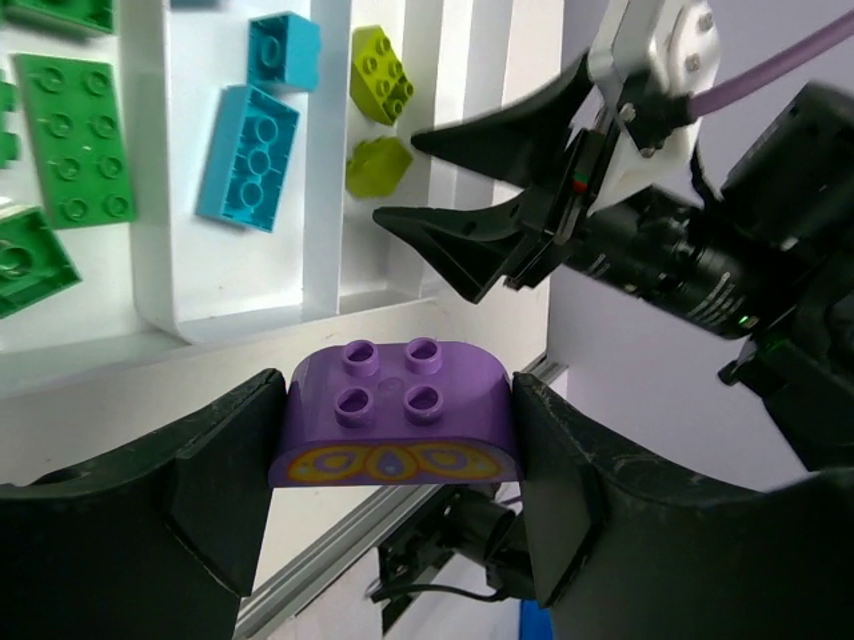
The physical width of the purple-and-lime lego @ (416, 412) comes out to 0.034 metres.
